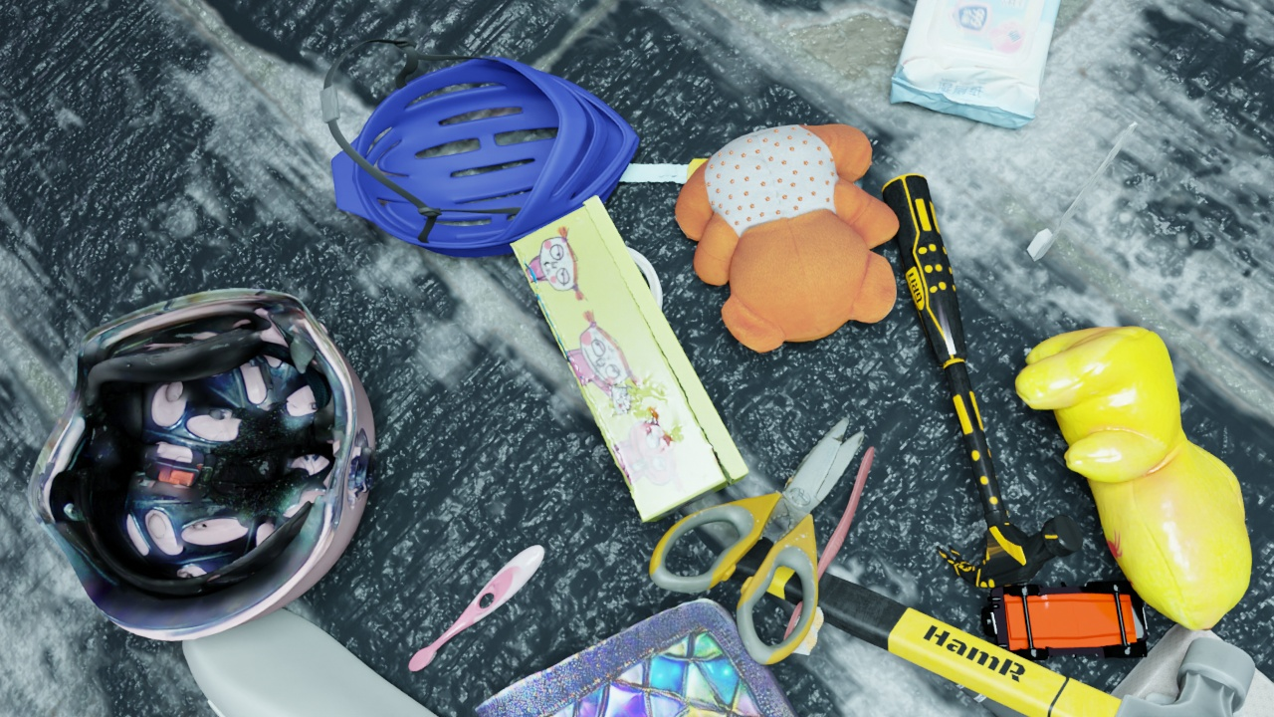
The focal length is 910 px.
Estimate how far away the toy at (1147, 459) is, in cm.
59.7
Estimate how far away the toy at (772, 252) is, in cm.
70.1
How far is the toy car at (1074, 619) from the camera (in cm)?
62.3
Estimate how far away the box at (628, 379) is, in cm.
66.8
